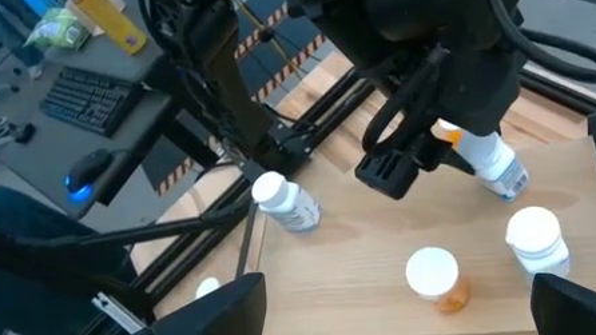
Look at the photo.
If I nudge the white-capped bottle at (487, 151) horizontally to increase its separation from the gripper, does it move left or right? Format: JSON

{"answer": "right"}

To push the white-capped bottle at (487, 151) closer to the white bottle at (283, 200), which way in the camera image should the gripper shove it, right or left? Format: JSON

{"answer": "left"}

